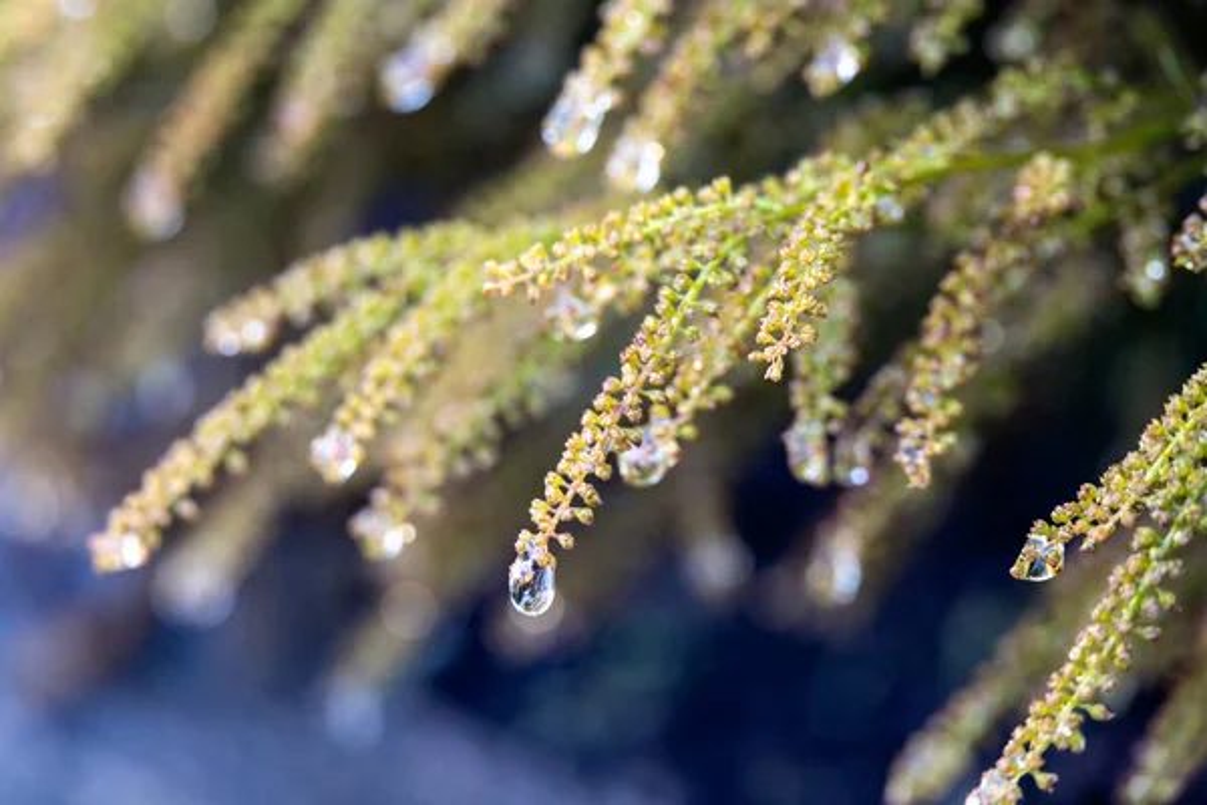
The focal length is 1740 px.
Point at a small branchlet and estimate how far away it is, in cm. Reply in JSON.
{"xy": [972, 308], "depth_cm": 11.6}
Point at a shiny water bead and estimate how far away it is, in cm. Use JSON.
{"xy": [576, 117], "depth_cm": 11.7}
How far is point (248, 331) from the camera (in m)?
0.12
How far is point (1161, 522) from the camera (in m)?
0.10
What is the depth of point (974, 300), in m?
0.12
